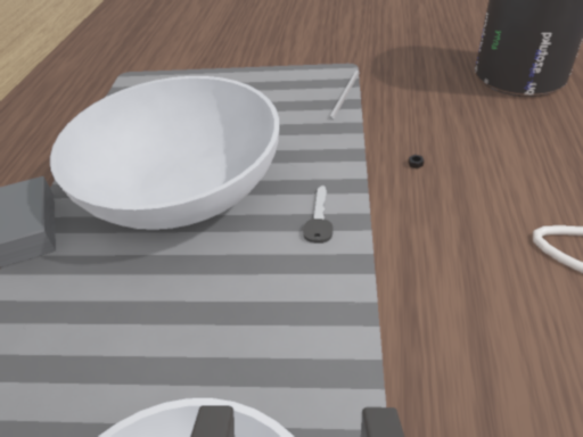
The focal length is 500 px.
### Need depth of the surface at (325, 215) from the camera. A rough figure will do. Answer in a sentence.
The camera is 32cm from the surface at (325, 215).

### Which one is closer up, the surface at (558, 340) or the can at (530, 46)? Tell me briefly.
The surface at (558, 340).

### Which lies at the greater depth: the nut at (416, 161) or the surface at (35, 331)? Tell me briefly.
Looks like the nut at (416, 161).

### Along the viewing direction, how far away is the bowl at (167, 151)? A rough figure will do. Tell me briefly.
Looks like 37cm.

### Is the distance from the camera to the block at (26, 221) smaller than the distance from the camera to the surface at (445, 125)?
yes

### Of the two, the key at (318, 222) and the surface at (322, 315), which is closest to the camera? Answer in a sentence.
The surface at (322, 315) is nearer the lens.

### Which has the lower depth value, the surface at (331, 64) or the surface at (505, 302)? Tell me briefly.
Going with the surface at (505, 302).

### Can you estimate how far the block at (26, 221) is from the can at (530, 46)? A rough figure will do. Tell me briefly.
Around 37cm.

